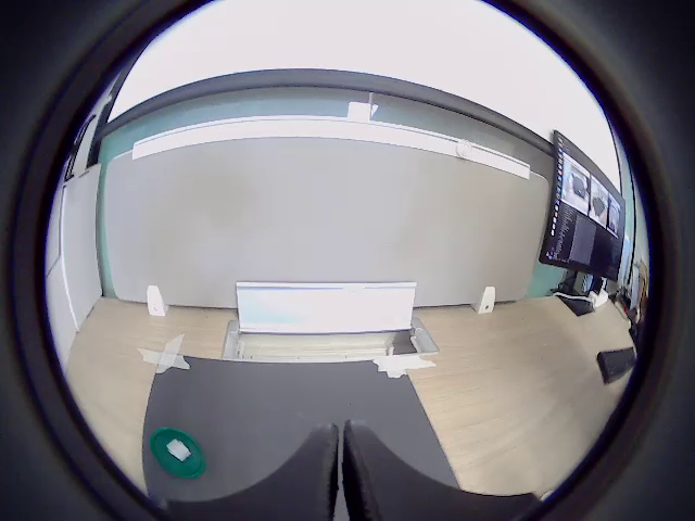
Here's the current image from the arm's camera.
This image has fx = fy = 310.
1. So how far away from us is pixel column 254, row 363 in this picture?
42 cm
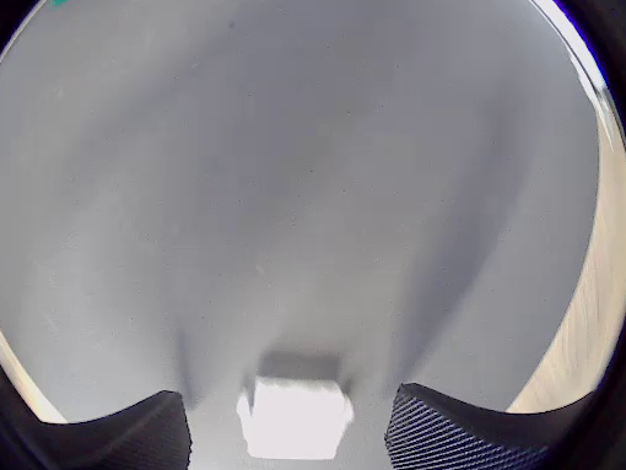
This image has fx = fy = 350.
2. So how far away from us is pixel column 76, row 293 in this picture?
8 cm
